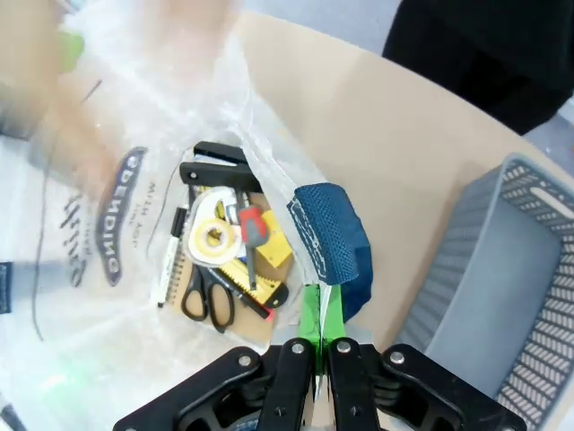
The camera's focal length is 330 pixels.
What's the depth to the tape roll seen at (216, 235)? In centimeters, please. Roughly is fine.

Estimated at 33 cm.

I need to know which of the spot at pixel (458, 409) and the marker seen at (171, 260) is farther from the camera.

The marker seen at (171, 260).

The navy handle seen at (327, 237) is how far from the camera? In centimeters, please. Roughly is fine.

Around 12 cm.

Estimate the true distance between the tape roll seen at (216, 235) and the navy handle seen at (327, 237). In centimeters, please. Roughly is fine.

The distance is about 23 cm.

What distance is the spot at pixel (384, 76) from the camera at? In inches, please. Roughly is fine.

The camera is 14 in from the spot at pixel (384, 76).

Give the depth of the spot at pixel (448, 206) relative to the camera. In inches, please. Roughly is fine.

Roughly 14 in from the viewpoint.

